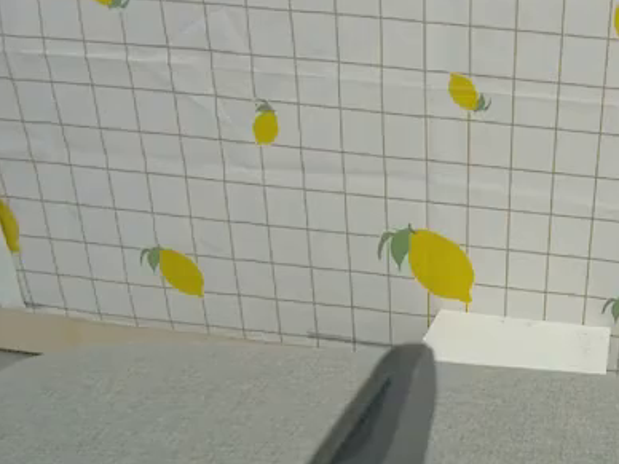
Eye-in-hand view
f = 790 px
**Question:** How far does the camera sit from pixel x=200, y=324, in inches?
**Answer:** 43.4 in

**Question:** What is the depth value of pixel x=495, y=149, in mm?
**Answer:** 865 mm

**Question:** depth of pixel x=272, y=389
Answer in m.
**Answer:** 0.433 m

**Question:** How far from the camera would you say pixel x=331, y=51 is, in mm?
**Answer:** 899 mm

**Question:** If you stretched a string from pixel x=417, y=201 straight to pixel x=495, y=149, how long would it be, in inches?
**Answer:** 4.5 in

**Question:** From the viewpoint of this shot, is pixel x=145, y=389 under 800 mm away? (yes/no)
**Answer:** yes

